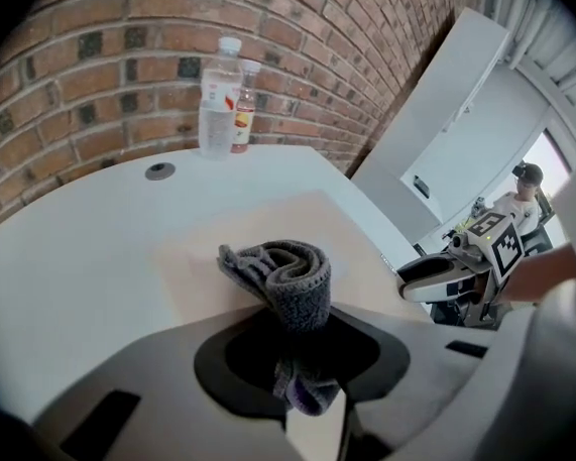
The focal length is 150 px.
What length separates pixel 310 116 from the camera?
0.444 m

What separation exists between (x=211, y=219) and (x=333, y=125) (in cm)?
61.1

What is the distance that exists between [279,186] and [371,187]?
813 millimetres

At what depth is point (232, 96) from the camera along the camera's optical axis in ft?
0.667

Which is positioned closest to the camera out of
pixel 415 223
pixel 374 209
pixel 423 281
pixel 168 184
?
pixel 423 281

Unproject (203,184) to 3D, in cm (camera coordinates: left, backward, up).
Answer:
(15.4, -25.3, 8.3)

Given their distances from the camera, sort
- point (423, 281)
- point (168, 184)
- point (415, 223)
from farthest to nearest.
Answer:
point (415, 223)
point (168, 184)
point (423, 281)

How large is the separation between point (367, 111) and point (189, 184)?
823mm

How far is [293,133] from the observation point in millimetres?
470

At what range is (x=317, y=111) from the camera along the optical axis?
1.440 feet

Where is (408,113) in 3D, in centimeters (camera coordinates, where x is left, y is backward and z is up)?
(-63.6, -55.4, 63.8)

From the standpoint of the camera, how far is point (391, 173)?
756 mm

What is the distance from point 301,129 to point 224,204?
16.23 inches

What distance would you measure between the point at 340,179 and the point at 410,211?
649mm

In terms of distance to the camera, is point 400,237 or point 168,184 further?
point 400,237

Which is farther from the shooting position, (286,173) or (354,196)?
(354,196)

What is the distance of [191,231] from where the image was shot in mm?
192

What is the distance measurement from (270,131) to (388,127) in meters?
0.737

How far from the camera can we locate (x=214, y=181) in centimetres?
26.6

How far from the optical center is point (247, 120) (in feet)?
0.930

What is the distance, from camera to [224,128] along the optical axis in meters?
0.252

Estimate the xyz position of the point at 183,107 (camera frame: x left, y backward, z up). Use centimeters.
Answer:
(21.9, -22.8, 24.9)
